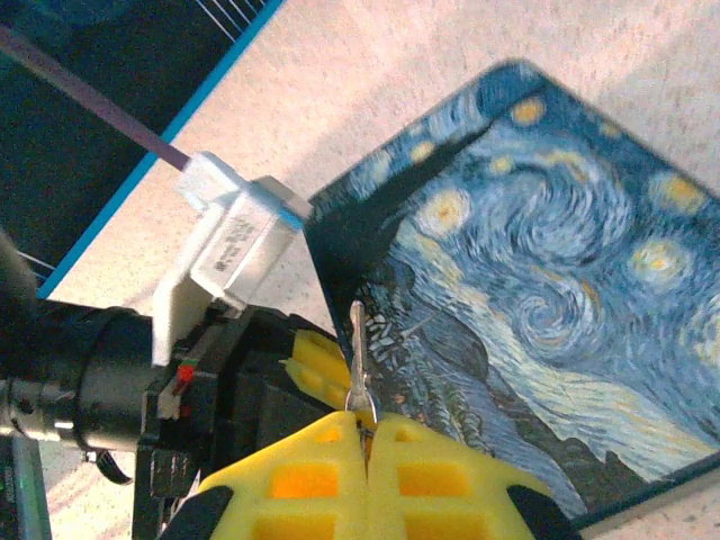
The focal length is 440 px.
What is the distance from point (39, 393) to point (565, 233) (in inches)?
7.83

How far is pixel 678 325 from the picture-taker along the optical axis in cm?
11.5

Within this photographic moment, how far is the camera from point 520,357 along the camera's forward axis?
0.135 m

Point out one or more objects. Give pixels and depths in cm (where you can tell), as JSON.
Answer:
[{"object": "box", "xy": [540, 304], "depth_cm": 13.9}, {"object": "key", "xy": [358, 360]}]

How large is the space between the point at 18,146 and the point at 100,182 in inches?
3.98

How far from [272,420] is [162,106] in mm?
626

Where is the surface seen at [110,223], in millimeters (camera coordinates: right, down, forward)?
(-330, -67, 575)

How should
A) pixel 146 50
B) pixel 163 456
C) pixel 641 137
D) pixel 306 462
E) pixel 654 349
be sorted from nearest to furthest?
1. pixel 306 462
2. pixel 654 349
3. pixel 163 456
4. pixel 641 137
5. pixel 146 50

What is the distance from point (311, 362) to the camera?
0.634 ft

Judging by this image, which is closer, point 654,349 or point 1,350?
point 654,349

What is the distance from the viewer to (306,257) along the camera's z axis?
331mm

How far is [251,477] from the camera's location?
6.7cm

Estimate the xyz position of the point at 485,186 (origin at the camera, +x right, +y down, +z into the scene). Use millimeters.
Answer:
(49, -35, 173)

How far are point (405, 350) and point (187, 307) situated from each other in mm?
83

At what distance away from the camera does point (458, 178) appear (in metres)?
0.182

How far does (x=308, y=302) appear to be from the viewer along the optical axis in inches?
12.06

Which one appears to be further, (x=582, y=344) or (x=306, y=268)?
(x=306, y=268)

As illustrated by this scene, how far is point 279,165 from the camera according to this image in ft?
1.351
